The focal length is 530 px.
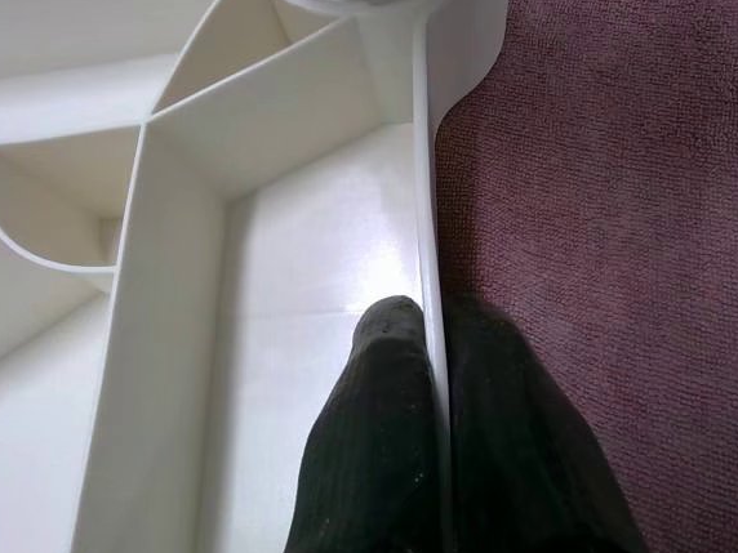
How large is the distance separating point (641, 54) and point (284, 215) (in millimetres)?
113

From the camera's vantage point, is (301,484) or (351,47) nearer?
(301,484)

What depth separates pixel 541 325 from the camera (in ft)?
0.416

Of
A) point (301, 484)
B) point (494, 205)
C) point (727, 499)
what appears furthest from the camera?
point (494, 205)

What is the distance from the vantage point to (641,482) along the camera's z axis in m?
0.106

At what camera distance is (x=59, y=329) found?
0.543 feet

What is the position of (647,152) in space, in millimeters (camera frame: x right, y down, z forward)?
(74, -33, 137)

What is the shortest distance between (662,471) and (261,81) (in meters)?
0.125

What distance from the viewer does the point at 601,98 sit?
0.146 meters

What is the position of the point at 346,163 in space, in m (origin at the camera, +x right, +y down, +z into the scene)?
(-0.006, -0.032, 0.151)

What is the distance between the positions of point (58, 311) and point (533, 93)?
0.158 metres

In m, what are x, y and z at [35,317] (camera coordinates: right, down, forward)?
(-0.102, 0.013, 0.163)

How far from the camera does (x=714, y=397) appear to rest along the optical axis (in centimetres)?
10.8

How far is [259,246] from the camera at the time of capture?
0.494 ft

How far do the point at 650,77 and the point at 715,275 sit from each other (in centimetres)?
6.1

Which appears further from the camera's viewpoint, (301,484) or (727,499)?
(727,499)

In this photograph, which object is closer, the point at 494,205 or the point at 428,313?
the point at 428,313

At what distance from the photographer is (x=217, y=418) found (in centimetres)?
13.4

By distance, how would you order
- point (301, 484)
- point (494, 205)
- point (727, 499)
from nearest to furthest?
1. point (301, 484)
2. point (727, 499)
3. point (494, 205)

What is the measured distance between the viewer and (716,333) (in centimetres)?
11.4

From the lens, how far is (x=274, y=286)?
0.471 feet

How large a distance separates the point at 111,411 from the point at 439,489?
72 millimetres

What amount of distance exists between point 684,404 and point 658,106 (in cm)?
8.1
